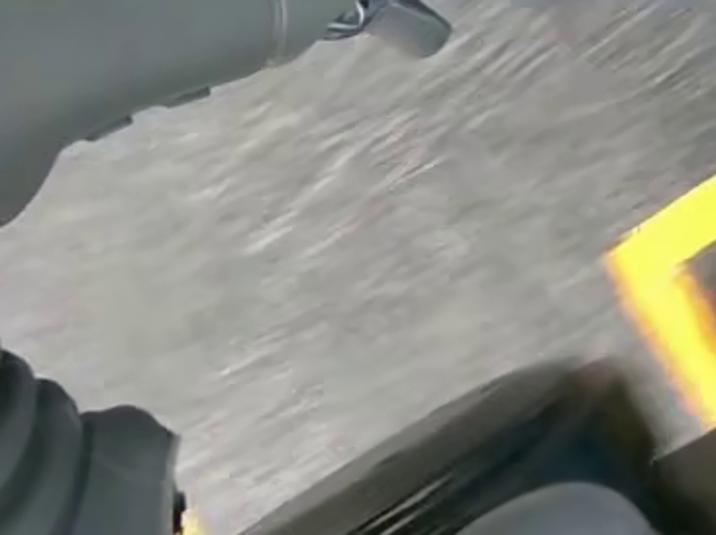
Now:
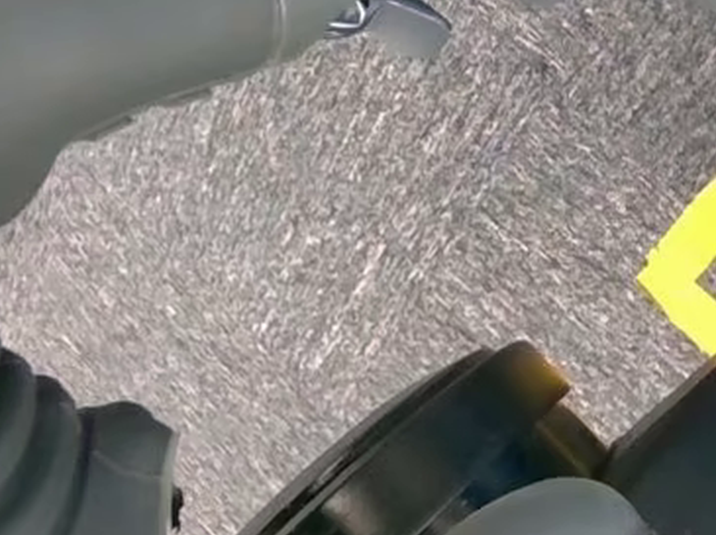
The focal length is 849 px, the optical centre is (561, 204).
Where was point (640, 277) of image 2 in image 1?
[614, 253]
